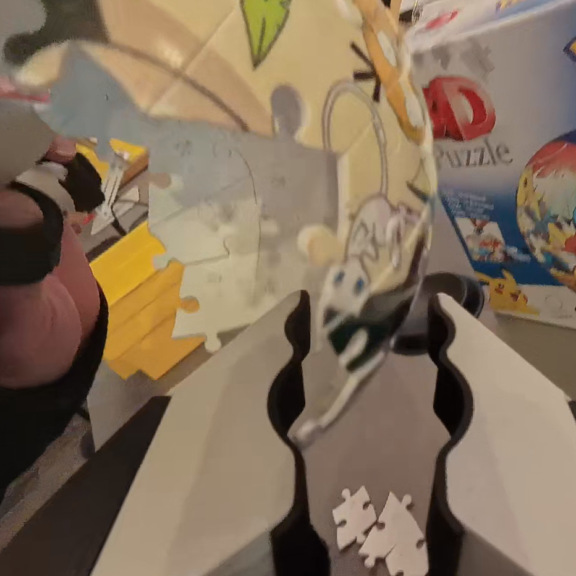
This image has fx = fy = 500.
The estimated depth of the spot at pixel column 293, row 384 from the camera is 4.0 inches.
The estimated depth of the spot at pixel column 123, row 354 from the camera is 22.5 inches.
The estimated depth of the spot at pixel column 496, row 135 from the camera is 9.6 inches.
